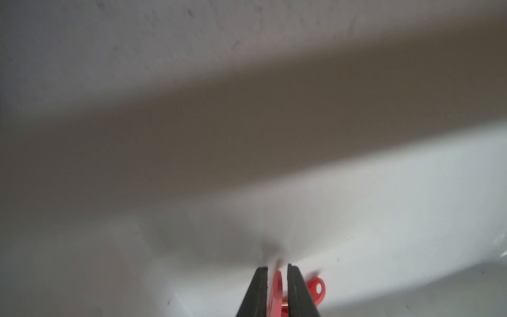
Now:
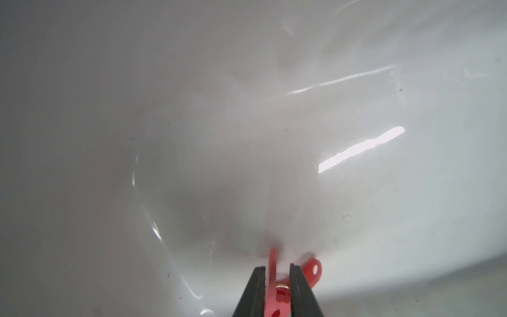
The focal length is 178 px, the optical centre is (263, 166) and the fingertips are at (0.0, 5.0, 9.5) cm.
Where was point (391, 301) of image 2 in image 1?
[385, 308]
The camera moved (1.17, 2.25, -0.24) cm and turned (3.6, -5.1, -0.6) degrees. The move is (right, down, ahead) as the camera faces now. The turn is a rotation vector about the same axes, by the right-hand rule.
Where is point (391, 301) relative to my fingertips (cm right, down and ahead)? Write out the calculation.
In image 1: (385, 308)
Lens distortion: small
Without the rotation = (385, 308) rotated by (-3.6, 5.1, 0.6) degrees = (416, 340)
Shift in y = 340 - 301 = 39 px
Pixels from centre = 340 - 166 = 174 px
Depth = (focal length × move down - pixels from centre × move ahead) / shift = (178 × 2.25 - 174 × (-0.24)) / 39 = (400.5 - (-41.76)) / 39 = 442.26 / 39 = 11.3 cm
Right of the camera ≈ 8.1 cm
Down from the camera ≈ 8.0 cm
Offset = (right, down, depth) - fingertips = (8.1, 8.0, 11.3) - (0.0, 5.0, 9.5) = (8.1, 3.0, 1.8) cm
Would closing now pinch that exact spot? no
